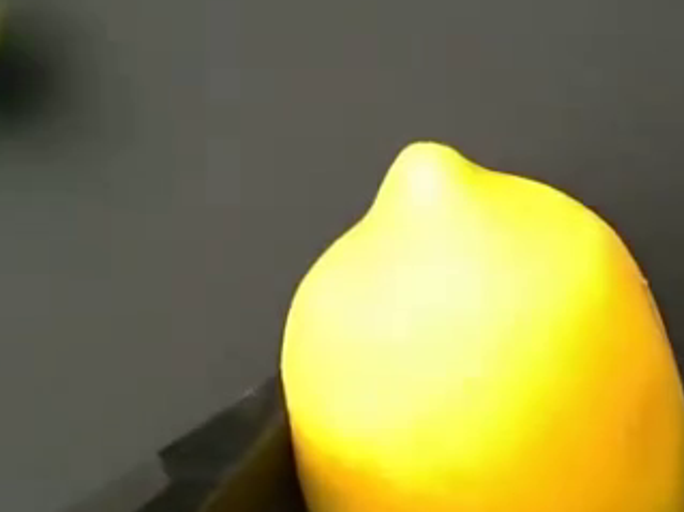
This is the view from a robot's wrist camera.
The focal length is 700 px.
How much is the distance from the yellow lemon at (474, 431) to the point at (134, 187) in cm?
14.2 centimetres
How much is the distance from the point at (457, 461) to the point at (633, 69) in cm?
12.3 centimetres
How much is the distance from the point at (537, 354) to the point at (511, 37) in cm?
11.6 centimetres
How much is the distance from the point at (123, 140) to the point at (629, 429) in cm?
15.6 centimetres
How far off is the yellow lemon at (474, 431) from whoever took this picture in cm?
7.3 centimetres
